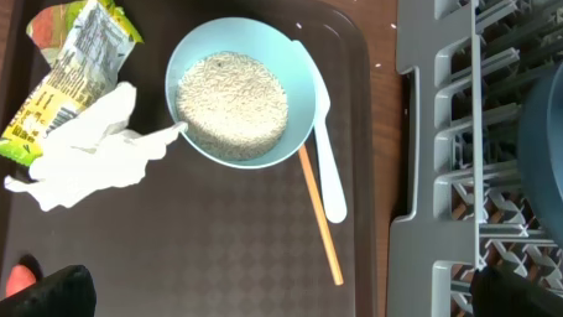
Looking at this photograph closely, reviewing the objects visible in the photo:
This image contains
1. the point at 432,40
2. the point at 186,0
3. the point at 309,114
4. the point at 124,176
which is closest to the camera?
the point at 124,176

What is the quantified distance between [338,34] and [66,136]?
0.864 ft

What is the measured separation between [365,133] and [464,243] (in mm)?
134

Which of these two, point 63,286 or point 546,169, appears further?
point 546,169

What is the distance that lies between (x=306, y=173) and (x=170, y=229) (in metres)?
0.124

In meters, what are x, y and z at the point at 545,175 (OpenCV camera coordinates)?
(0.198, 0.013, 0.298)

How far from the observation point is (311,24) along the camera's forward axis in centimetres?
39.0

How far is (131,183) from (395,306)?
0.810 ft

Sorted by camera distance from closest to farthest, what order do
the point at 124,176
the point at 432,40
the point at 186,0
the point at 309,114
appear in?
1. the point at 124,176
2. the point at 309,114
3. the point at 186,0
4. the point at 432,40

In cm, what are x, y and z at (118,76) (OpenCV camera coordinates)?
(-13.0, -6.6, 31.8)

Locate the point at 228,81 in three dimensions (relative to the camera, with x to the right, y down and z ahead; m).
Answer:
(-0.045, -0.065, 0.336)

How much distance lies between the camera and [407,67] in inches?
15.89

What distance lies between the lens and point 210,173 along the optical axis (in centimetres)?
33.2

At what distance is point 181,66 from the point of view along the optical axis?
303 mm

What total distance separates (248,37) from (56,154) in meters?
0.165

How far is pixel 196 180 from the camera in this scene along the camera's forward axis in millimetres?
327

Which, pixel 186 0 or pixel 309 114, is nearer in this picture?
pixel 309 114

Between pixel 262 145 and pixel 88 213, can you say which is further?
pixel 262 145

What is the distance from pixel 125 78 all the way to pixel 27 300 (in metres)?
0.273

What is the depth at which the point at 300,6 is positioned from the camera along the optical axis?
1.269ft

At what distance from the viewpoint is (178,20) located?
0.343 meters

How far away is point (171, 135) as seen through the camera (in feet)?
0.892

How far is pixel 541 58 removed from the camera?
470 millimetres
